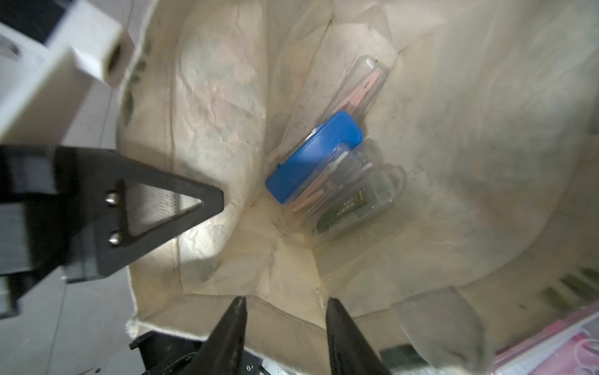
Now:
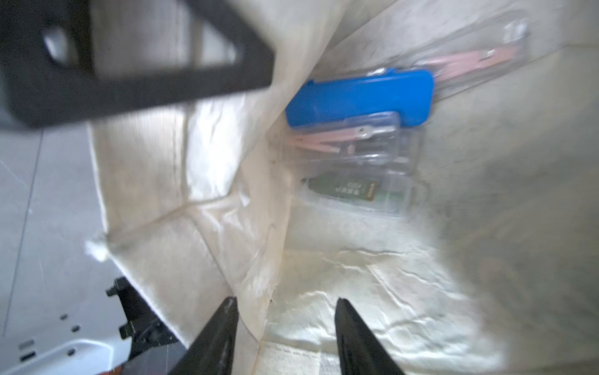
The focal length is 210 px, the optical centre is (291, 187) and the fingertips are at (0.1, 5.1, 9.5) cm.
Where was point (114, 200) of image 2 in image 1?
[140, 294]
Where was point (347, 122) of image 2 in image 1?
[317, 171]
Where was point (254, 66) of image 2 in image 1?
[210, 205]
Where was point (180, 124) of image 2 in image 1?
[174, 242]
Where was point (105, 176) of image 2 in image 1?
[134, 283]
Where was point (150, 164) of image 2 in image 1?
[159, 271]
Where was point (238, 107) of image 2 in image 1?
[206, 224]
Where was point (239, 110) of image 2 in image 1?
[207, 226]
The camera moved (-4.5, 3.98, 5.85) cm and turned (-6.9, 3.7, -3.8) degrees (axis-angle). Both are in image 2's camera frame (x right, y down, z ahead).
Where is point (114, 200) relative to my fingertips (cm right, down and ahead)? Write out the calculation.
In image 1: (140, 294)
Lens distortion: small, but non-square pixels can throw off triangulation
Depth: about 8.1 cm
Right of the camera = (x - centre x) * depth / focal length = (114 - 291) * 8.1 / 210 = -6.8 cm
Down from the camera = (y - centre y) * depth / focal length = (200 - 187) * 8.1 / 210 = 0.5 cm
From the fingertips = (right, down, depth) - fingertips = (-6.8, 0.5, 8.1) - (0.1, 5.1, 9.5) = (-6.9, -4.6, -1.4) cm
Between the fingers? no
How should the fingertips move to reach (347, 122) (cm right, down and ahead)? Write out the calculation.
In image 1: (317, 171)
Lens distortion: small, but non-square pixels can throw off triangulation
Depth: about 24.2 cm
Right of the camera: about 6.5 cm
Down from the camera: about -7.0 cm
From the fingertips = (right, down, depth) - fingertips = (6.5, -7.0, 24.2) - (0.1, 5.1, 9.5) = (6.4, -12.1, 14.7) cm
Between the fingers? no
